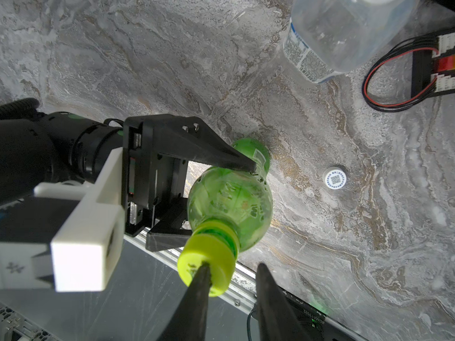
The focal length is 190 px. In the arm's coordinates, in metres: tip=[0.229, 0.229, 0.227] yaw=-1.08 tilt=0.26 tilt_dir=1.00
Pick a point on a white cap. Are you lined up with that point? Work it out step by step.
White cap: pixel (334, 178)
Going straight down, the gripper lands at: (236, 271)
Offset right in the picture ≈ 0.120 m
Offset up in the picture ≈ -0.009 m, after correcting for the viewing angle (in raw pixels, the point is above the landing spot)
Picture right, in the arm's axes = (cos(yaw), sin(yaw)) = (cos(-1.08), sin(-1.08)) = (0.471, -0.882)
Picture up, in the arm's axes = (-sin(yaw), cos(yaw)) = (0.882, 0.471)
Move = offset right × picture right + offset up × picture up = 0.120 × (0.471, -0.882) + (-0.009) × (0.882, 0.471) = (0.049, -0.110) m
New position = tip + move = (0.229, 0.229) + (0.049, -0.110) = (0.278, 0.119) m
Length of the move = √(0.049² + (-0.110)²) = 0.120 m
Lined up (within 0.02 m)? 0.120 ≥ 0.02, so no
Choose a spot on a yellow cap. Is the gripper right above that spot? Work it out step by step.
Yellow cap: pixel (206, 249)
Going straight down, the gripper lands at: (236, 271)
Offset right in the picture ≈ -0.015 m
Offset up in the picture ≈ 0.012 m
Picture right, in the arm's axes = (cos(yaw), sin(yaw)) = (cos(-1.08), sin(-1.08)) = (0.471, -0.882)
Picture up, in the arm's axes = (-sin(yaw), cos(yaw)) = (0.882, 0.471)
Move = offset right × picture right + offset up × picture up = -0.015 × (0.471, -0.882) + 0.012 × (0.882, 0.471) = (0.004, 0.019) m
New position = tip + move = (0.229, 0.229) + (0.004, 0.019) = (0.233, 0.248) m
Length of the move = √(0.004² + 0.019²) = 0.019 m
Lined up (within 0.02 m)? 0.019 < 0.02, so yes
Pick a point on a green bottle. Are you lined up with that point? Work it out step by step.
Green bottle: pixel (230, 200)
Going straight down, the gripper lands at: (236, 271)
Offset right in the picture ≈ -0.010 m
Offset up in the picture ≈ 0.020 m
Picture right, in the arm's axes = (cos(yaw), sin(yaw)) = (cos(-1.08), sin(-1.08)) = (0.471, -0.882)
Picture up, in the arm's axes = (-sin(yaw), cos(yaw)) = (0.882, 0.471)
Move = offset right × picture right + offset up × picture up = -0.010 × (0.471, -0.882) + 0.020 × (0.882, 0.471) = (0.013, 0.018) m
New position = tip + move = (0.229, 0.229) + (0.013, 0.018) = (0.242, 0.247) m
Length of the move = √(0.013² + 0.018²) = 0.022 m
Lined up (within 0.02 m)? 0.022 ≥ 0.02, so no
